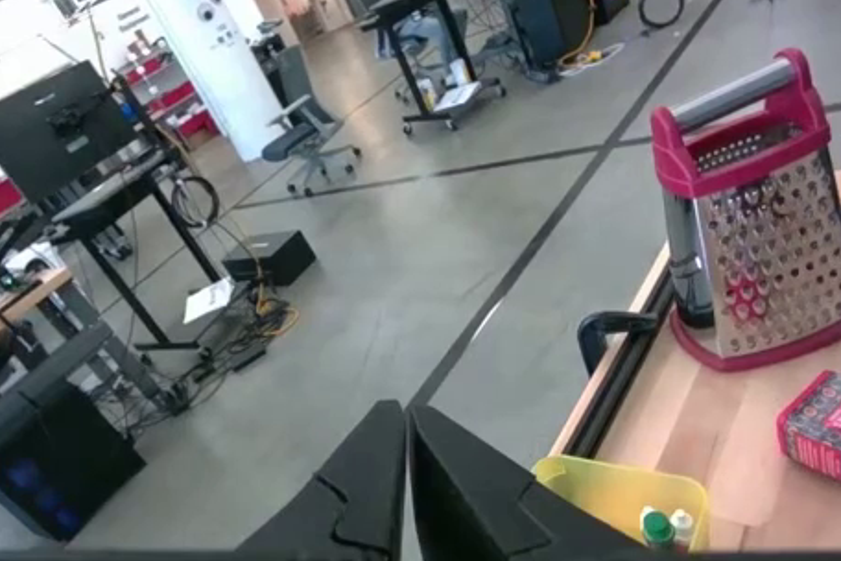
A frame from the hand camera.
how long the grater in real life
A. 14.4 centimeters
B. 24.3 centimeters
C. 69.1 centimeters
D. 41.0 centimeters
B

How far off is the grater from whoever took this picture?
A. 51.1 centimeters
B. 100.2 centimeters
A

